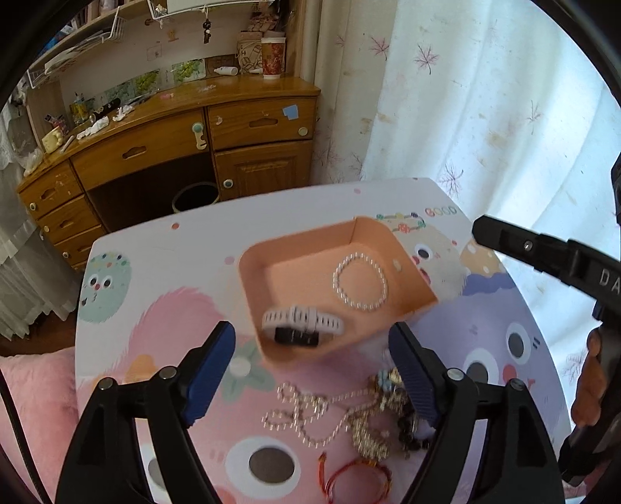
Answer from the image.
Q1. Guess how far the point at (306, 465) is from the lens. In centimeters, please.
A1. approx. 15.8 centimeters

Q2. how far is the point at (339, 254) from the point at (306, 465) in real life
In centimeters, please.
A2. approx. 24.1 centimeters

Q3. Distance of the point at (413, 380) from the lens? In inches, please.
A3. approx. 3.2 inches

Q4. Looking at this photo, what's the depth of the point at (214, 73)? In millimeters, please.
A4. approx. 758 millimeters

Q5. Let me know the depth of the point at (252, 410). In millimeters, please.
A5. approx. 186 millimeters

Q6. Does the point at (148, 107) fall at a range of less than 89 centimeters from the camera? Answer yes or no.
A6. yes

